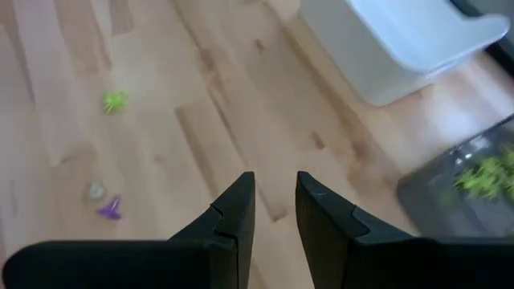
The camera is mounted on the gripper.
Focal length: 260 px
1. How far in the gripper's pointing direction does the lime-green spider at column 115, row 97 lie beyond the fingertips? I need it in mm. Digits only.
189
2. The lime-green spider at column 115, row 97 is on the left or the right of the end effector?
left
